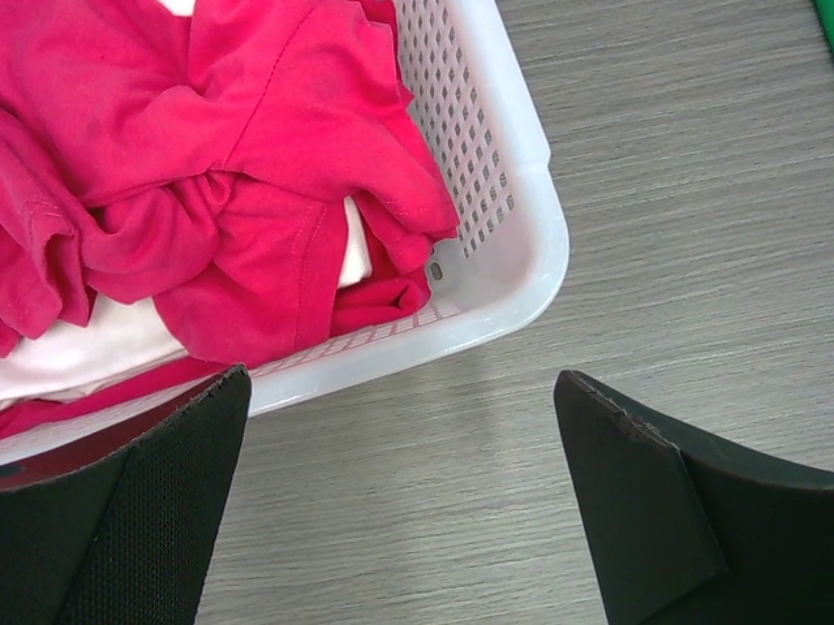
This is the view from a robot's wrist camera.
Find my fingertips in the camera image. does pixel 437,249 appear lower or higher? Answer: higher
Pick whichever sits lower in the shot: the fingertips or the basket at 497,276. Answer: the fingertips
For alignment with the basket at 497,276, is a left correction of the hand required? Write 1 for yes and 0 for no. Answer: 0
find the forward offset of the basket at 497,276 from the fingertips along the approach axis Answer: about 81 millimetres
